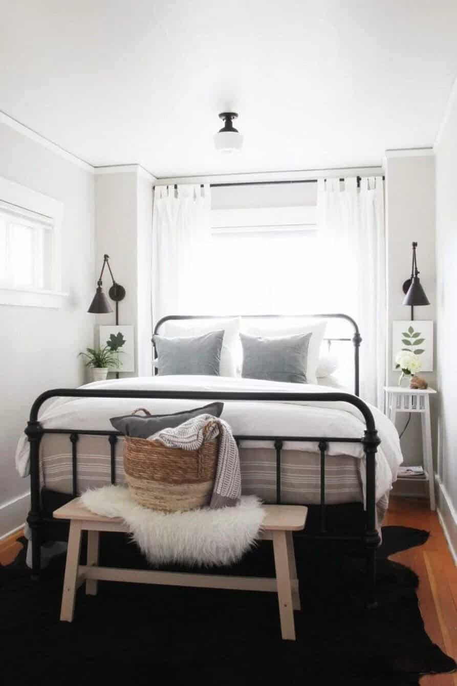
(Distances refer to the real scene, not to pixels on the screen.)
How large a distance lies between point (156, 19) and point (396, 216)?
240cm

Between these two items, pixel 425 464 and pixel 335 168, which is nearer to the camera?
pixel 425 464

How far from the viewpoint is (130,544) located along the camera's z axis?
3068 mm

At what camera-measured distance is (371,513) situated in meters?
2.31

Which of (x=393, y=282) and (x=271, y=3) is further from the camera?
(x=393, y=282)

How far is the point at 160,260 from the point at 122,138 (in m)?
1.21

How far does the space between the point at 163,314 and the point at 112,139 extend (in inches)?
57.4

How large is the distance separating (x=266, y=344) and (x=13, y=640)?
221 cm

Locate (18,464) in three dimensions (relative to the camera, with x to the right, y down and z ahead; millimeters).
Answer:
(-922, 530, 2689)

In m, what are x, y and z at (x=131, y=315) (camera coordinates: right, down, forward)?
(-0.74, -0.21, 4.69)

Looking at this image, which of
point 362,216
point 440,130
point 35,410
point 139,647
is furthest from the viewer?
point 362,216

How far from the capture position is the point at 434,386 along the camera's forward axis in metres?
4.20

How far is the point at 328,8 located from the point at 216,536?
6.58 ft

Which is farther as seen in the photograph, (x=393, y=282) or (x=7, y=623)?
(x=393, y=282)

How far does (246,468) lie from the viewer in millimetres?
2477

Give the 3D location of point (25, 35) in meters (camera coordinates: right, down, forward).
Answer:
(-0.84, -1.28, 2.54)

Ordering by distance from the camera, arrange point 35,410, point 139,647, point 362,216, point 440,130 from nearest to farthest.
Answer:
point 139,647, point 35,410, point 440,130, point 362,216

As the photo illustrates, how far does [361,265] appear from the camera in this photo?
15.1 feet

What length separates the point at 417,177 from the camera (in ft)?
13.9

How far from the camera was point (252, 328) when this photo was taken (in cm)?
417

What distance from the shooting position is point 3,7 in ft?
7.67

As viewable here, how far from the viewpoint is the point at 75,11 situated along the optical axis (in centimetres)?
237

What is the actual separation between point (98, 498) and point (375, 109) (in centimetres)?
259
